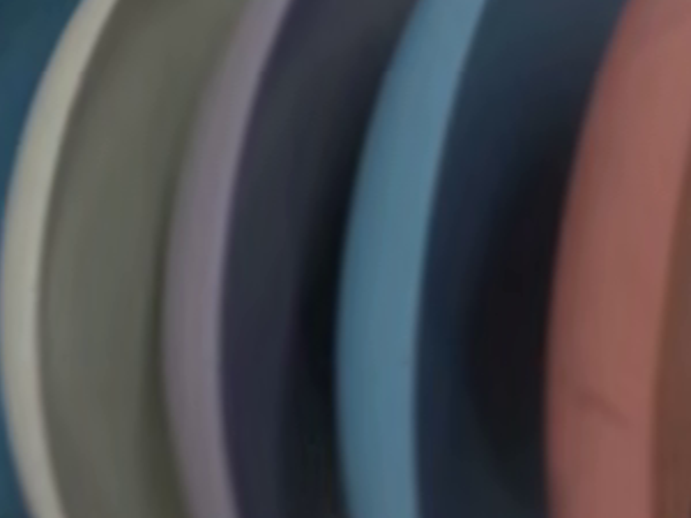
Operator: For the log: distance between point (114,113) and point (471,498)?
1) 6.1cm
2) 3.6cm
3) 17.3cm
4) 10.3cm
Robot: 4) 10.3cm
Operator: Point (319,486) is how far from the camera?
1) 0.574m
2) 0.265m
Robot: 2) 0.265m
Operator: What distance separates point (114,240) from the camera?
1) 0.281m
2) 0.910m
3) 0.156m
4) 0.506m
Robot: 1) 0.281m
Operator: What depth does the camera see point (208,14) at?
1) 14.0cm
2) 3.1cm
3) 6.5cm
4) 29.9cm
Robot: 4) 29.9cm
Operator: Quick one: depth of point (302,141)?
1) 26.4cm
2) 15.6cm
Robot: 1) 26.4cm
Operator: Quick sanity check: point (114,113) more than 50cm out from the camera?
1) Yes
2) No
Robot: 2) No
